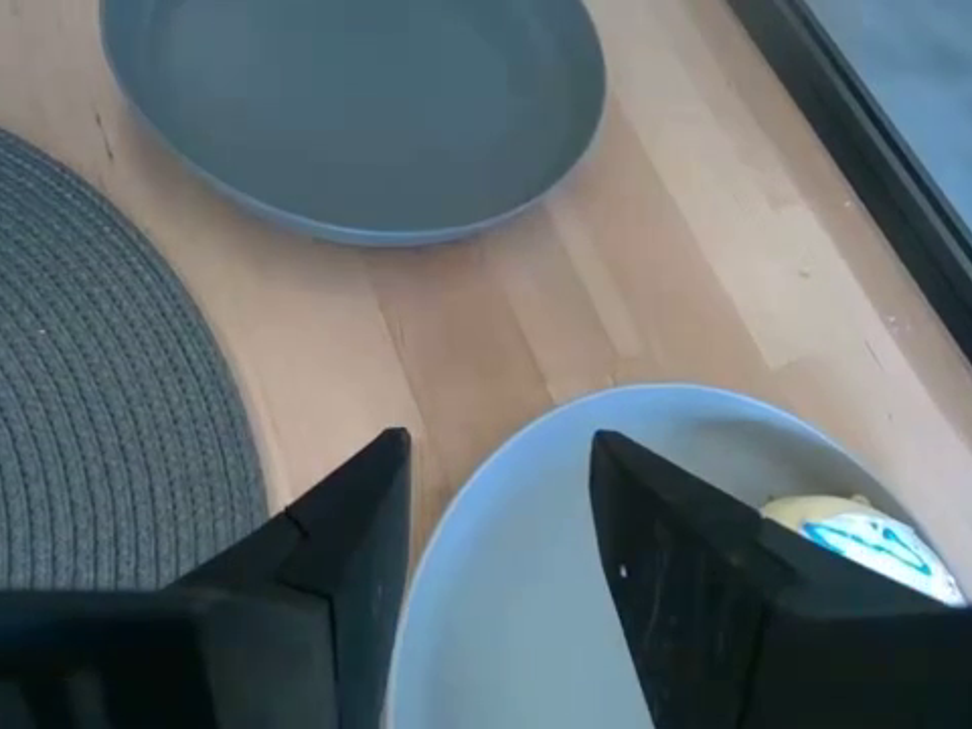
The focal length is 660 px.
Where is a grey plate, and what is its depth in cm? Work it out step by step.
Pixel: (385, 118)
Edges: (148, 123), (598, 123)
Apparent size = 598 - 148 = 450 px
Physical size ≈ 17.0 cm
Distance = focal length * physical size / apparent size = 660 * 17.0 / 450 = 24.9 cm
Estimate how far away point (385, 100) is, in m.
0.261
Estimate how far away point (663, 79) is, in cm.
30.7
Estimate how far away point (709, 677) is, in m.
0.068
